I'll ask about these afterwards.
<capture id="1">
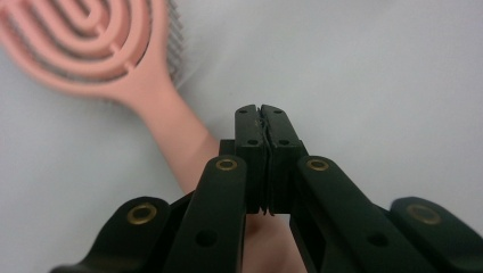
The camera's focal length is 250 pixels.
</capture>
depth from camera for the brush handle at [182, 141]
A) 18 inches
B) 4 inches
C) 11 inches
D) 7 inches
B
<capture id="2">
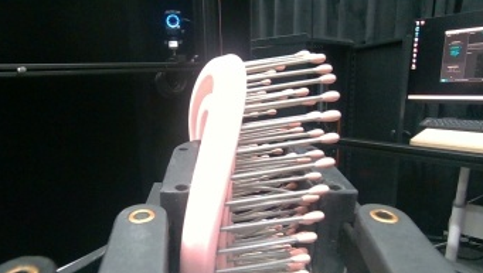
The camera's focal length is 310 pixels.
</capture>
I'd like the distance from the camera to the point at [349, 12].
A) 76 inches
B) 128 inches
A
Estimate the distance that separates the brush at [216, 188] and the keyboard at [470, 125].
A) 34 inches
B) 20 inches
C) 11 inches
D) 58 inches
D
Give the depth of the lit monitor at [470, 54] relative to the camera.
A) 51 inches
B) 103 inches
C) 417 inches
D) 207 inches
A
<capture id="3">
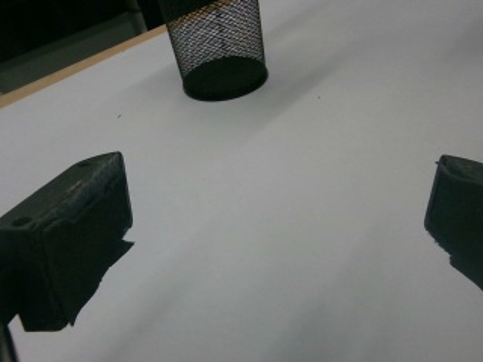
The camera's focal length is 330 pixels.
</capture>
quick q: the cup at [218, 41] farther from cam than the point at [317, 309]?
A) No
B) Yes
B
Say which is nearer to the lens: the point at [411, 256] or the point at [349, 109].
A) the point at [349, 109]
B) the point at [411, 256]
B
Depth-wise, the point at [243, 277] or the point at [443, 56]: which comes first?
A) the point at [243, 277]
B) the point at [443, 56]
A
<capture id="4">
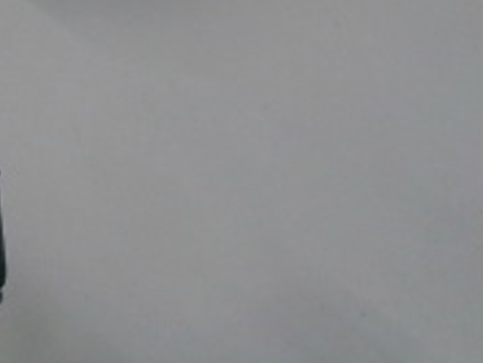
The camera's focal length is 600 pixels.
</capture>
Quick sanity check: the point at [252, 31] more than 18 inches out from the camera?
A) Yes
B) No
B
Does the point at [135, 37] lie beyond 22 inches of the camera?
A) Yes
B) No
B
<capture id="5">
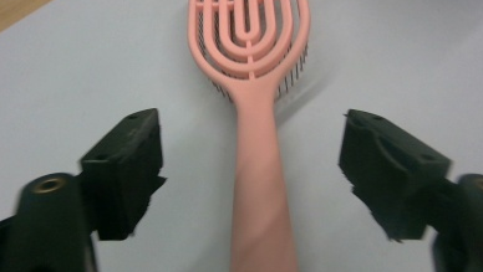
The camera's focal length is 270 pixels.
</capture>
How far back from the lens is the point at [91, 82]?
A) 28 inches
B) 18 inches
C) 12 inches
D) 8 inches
D
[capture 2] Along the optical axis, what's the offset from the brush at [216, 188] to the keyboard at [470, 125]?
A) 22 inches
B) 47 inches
B
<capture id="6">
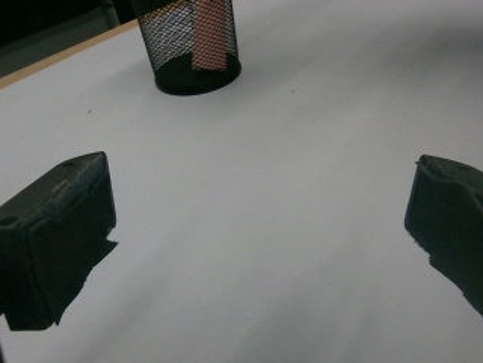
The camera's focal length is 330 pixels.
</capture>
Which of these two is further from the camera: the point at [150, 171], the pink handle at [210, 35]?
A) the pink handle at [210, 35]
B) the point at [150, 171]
A
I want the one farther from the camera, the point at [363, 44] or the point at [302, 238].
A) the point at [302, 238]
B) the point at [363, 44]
B
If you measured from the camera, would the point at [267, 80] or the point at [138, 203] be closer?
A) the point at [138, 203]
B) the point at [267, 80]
A
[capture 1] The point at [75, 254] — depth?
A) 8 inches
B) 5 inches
B
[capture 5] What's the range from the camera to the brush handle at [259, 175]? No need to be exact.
4 inches
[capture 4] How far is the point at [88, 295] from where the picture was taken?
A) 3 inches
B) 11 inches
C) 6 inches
C
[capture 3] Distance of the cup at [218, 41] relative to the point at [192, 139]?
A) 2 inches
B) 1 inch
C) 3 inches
C
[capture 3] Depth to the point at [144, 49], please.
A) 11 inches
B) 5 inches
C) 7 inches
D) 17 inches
D
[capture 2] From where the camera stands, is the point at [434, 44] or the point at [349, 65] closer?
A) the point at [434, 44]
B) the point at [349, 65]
A
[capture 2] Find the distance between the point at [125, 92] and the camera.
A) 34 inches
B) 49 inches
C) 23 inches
B
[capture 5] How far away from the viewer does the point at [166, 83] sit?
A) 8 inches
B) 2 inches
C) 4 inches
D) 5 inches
A
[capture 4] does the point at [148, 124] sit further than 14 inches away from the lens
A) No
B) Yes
A
